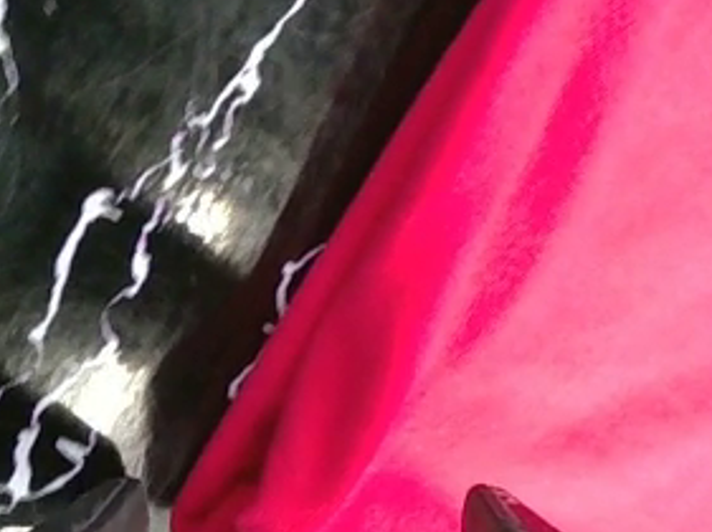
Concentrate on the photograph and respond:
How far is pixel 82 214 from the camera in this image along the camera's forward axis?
0.126 meters

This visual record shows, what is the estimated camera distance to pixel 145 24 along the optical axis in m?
0.122

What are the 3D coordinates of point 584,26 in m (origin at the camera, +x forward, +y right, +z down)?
(0.145, 0.032, -0.033)

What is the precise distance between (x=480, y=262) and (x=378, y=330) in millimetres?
20

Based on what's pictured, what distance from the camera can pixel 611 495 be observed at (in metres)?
0.203

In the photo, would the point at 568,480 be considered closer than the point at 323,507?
No

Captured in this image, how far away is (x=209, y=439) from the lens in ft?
0.499

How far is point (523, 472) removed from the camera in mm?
185

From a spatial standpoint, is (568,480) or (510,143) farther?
(568,480)

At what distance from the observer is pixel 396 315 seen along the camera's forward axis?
14.3 centimetres

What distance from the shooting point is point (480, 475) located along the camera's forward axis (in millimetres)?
178

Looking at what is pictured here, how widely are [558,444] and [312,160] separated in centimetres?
7.9

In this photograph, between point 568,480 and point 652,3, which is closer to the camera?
point 652,3

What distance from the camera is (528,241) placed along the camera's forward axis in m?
0.157

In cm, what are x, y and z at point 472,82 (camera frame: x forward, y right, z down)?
(14.1, 1.6, -2.5)

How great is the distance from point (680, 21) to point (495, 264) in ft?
0.152

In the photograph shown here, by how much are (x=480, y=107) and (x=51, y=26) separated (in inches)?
2.28

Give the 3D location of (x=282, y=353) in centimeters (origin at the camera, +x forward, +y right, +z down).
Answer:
(14.7, -1.1, 1.3)

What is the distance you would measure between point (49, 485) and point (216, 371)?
1.17 inches

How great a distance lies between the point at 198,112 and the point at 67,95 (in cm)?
1.8

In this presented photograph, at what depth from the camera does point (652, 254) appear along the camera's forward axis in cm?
17.9
